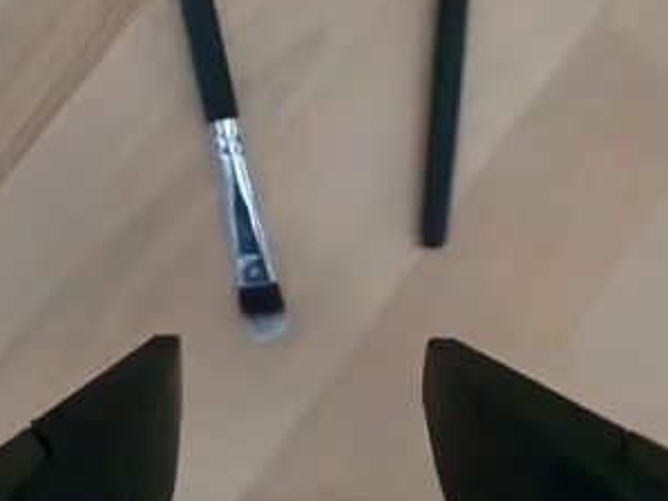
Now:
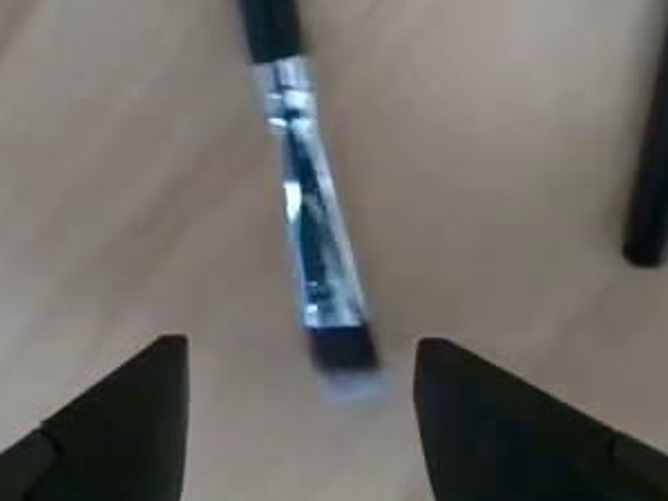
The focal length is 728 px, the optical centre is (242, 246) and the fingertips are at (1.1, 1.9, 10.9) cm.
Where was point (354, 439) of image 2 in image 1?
[270, 369]
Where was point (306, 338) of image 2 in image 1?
[236, 296]
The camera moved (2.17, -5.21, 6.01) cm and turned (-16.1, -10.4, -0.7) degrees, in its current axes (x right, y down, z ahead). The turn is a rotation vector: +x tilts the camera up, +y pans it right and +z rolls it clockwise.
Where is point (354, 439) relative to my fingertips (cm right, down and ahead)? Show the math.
In image 1: (270, 369)
Lens distortion: small
Corrected for the turn = (270, 369) rotated by (16.1, 10.4, 0.7) degrees = (405, 164)
Parallax in y = 164 - 439 = -275 px
Pixels from centre = 164 - 246 = -82 px
Depth = (focal length * move down - pixels from centre * move ahead) / parallax = (728 * (-5.21) - (-82) * 6.01) / (-275) = (-3792.88 - (-492.82)) / (-275) = -3300.06 / (-275) = 12.0 cm
Right of the camera = (x - centre x) * depth / focal length = (354 - 242) * 12.0 / 728 = 1.8 cm
Down from the camera = (y - centre y) * depth / focal length = (439 - 246) * 12.0 / 728 = 3.2 cm
Offset = (right, down, depth) - fingertips = (1.8, 3.2, 12.0) - (1.1, 1.9, 10.9) = (0.7, 1.3, 1.1) cm
If I closed now, would that point be between the fingertips? maybe
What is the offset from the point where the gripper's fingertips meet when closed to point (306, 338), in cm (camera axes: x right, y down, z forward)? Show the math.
In image 1: (236, 296)
Lens distortion: small
Corrected for the turn = (236, 296) rotated by (16.1, 10.4, 0.7) degrees = (372, 88)
Parallax in y = 88 - 338 = -250 px
Pixels from centre = 88 - 246 = -158 px
Depth = (focal length * move down - pixels from centre * move ahead) / parallax = (728 * (-5.21) - (-158) * 6.01) / (-250) = (-3792.88 - (-949.58)) / (-250) = -2843.3 / (-250) = 11.4 cm
Right of the camera = (x - centre x) * depth / focal length = (306 - 242) * 11.4 / 728 = 1.0 cm
Down from the camera = (y - centre y) * depth / focal length = (338 - 246) * 11.4 / 728 = 1.4 cm
Offset = (right, down, depth) - fingertips = (1.0, 1.4, 11.4) - (1.1, 1.9, 10.9) = (-0.1, -0.5, 0.5) cm
If I closed now, would that point be between the fingertips? maybe
